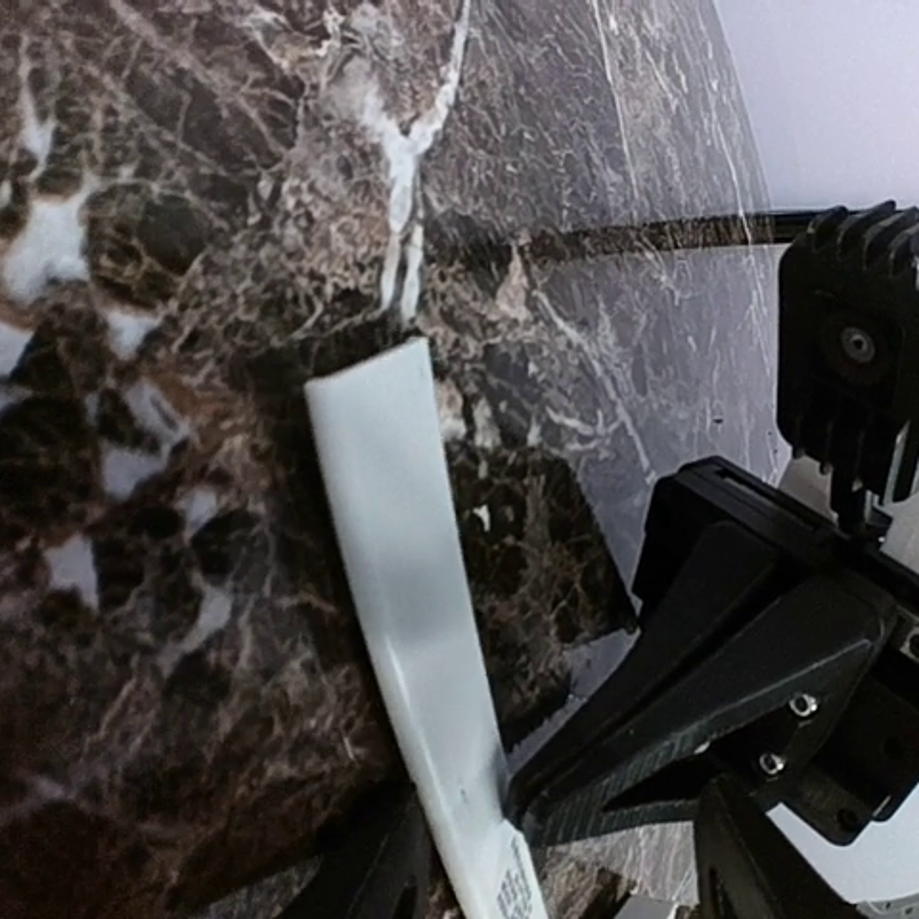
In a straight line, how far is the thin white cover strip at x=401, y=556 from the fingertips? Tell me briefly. I estimate 4.7 cm.
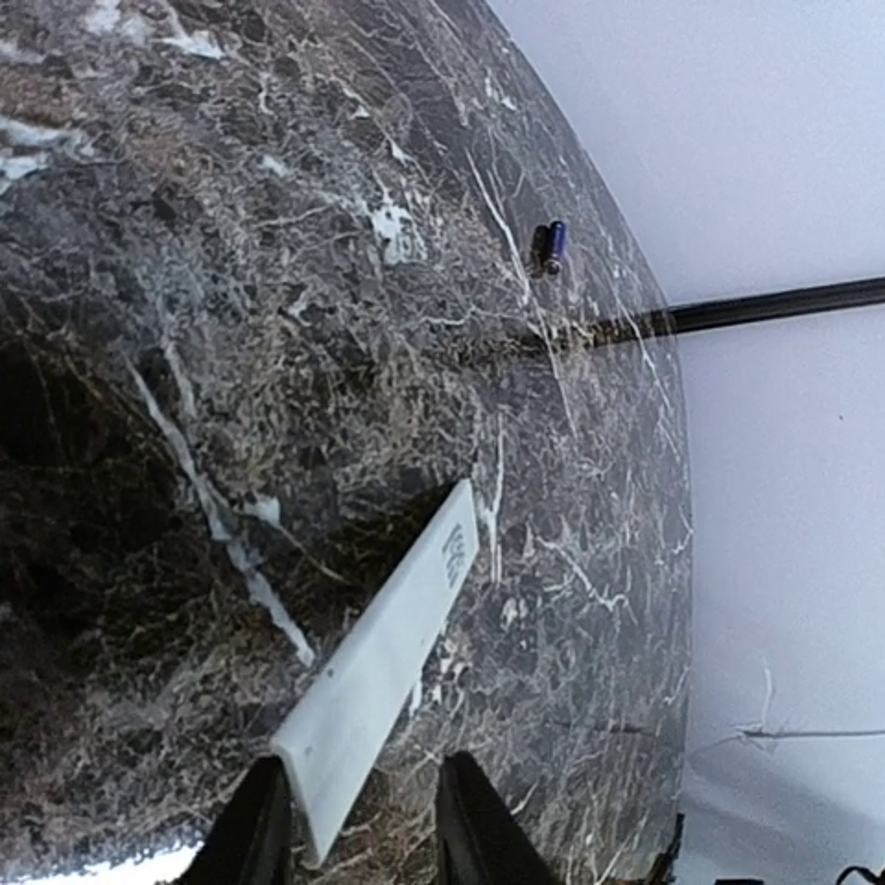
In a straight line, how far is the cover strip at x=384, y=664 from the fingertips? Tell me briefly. I estimate 3.9 cm.
